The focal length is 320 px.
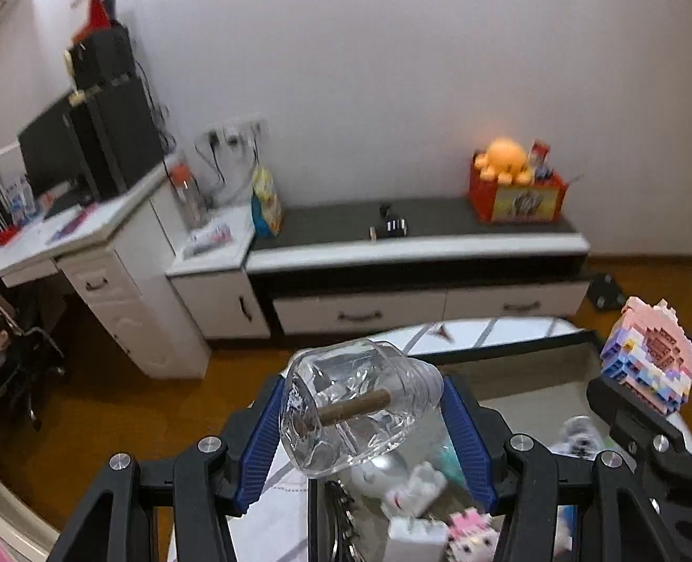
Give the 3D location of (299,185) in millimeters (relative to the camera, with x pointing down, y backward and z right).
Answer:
(-360, -1185, -178)

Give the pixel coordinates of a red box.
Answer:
(517,182)

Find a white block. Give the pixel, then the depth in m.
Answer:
(415, 548), 0.152 m

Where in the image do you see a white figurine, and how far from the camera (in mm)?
[411,485], 183 mm

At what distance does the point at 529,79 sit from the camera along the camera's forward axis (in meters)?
0.850

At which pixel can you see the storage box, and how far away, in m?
(517, 345), 0.255 m

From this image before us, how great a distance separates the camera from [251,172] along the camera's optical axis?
3.715 feet

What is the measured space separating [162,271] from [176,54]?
2.549 ft

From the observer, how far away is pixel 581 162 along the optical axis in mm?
1028

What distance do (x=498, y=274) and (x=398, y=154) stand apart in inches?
21.52

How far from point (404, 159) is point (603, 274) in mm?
1186

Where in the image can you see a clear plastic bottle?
(354, 411)

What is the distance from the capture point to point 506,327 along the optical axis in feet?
1.096

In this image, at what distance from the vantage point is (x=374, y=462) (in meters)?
0.203

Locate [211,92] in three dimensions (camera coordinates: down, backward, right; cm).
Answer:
(-66.5, -93.2, -47.8)

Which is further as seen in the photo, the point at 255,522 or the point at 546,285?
the point at 546,285

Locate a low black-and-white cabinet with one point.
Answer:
[423, 266]

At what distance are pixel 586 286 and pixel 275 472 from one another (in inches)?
47.33

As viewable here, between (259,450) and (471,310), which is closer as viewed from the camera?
(259,450)

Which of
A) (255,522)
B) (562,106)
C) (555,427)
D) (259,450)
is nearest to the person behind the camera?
(259,450)

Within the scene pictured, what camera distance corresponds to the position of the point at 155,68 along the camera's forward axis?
2.744 ft

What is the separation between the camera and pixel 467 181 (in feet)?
3.762

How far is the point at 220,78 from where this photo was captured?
89.9 cm
